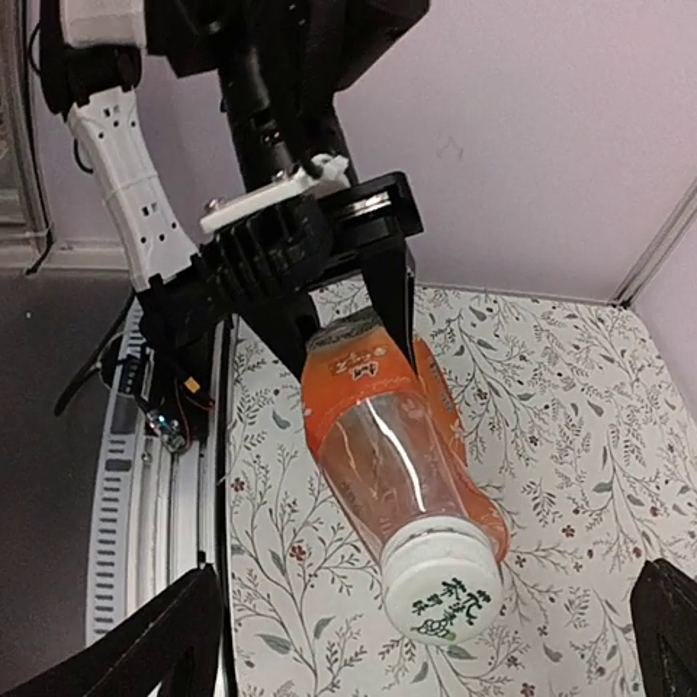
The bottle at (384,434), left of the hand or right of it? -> Left
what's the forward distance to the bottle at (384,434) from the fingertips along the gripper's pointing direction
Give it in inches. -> 2.4 in
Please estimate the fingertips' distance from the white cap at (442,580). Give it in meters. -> 0.014 m
